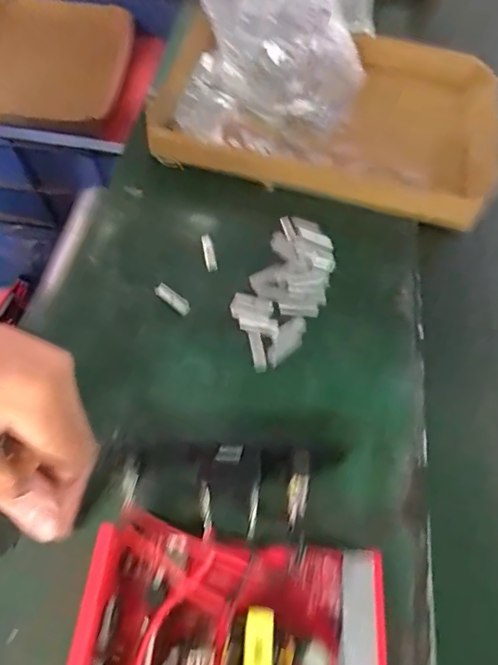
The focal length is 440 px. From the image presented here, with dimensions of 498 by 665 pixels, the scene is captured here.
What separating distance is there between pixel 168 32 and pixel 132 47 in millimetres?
91

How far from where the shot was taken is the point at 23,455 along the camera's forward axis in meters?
0.21

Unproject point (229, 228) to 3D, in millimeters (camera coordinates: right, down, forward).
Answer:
(-18, -98, 413)

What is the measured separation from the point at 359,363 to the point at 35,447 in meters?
0.23

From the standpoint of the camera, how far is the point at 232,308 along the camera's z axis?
1.127 feet

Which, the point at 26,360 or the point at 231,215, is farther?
the point at 231,215

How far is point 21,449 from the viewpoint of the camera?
0.687 ft

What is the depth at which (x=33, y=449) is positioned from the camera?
21.0 centimetres

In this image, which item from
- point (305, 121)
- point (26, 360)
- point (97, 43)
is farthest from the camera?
point (97, 43)

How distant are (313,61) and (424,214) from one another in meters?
0.17

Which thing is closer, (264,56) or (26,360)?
(26,360)

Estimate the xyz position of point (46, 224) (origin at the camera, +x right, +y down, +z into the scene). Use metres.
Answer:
(-0.376, -0.201, 0.809)

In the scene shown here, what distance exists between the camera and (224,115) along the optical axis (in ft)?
1.50

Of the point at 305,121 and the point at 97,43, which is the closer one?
the point at 305,121

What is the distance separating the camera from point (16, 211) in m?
0.79

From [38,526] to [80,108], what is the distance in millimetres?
854

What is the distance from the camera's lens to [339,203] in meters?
0.41

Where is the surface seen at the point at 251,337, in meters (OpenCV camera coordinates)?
(0.002, 0.004, 0.333)

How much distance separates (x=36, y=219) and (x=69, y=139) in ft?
0.82

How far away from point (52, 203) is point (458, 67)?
0.63m

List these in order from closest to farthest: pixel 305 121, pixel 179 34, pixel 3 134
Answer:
pixel 305 121
pixel 3 134
pixel 179 34

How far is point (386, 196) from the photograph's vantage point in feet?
1.31

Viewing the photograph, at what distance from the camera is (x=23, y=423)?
0.667 ft
